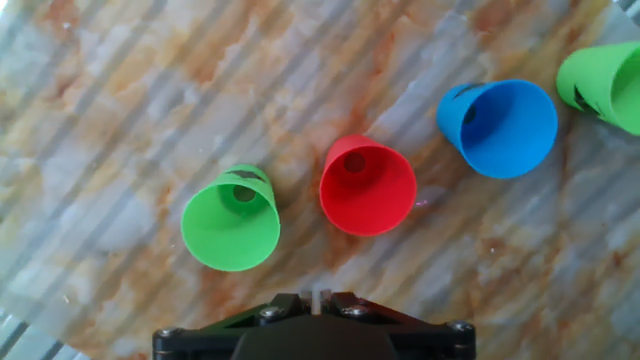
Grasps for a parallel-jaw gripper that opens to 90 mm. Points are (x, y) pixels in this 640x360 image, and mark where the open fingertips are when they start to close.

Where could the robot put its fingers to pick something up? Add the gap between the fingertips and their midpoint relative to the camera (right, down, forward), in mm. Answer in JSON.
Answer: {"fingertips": [[436, 105], [469, 119]], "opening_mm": 29, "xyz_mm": [104, -51, 363]}

